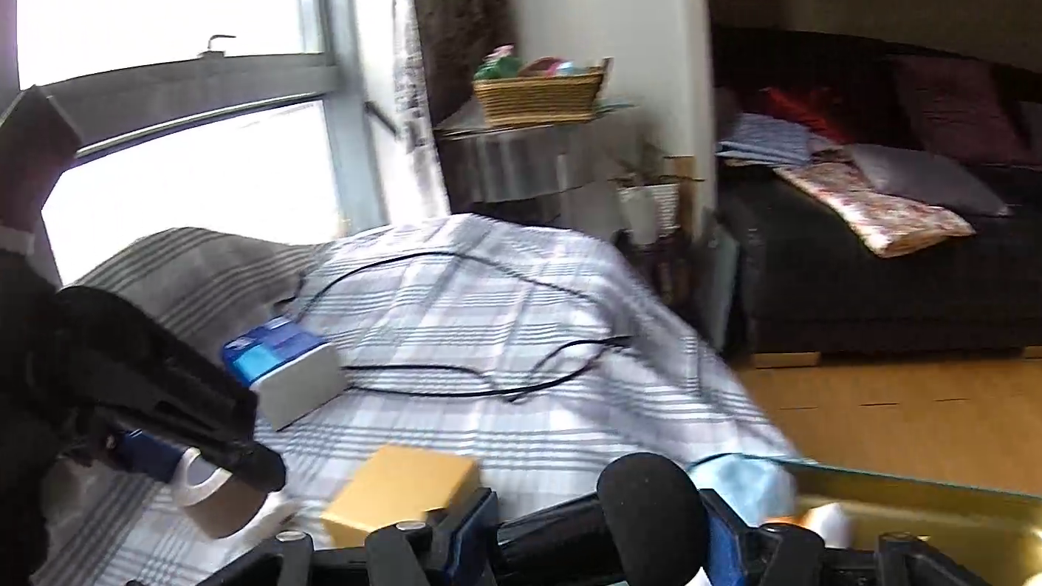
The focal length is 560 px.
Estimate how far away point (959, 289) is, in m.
1.041
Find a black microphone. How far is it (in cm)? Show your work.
Position in the image: (627, 534)
Opposite edges: (495, 537), (706, 518)
Apparent span = √((706 − 495)² + (537 − 518)²) = 212 px
True span ≈ 4.9 cm
Distance from the camera = focal length × true span / apparent span = 560 × 4.9 / 212 = 12.9 cm
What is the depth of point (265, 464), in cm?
17.7
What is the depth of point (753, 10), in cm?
204.4
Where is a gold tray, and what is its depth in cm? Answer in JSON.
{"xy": [996, 519], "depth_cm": 31.3}
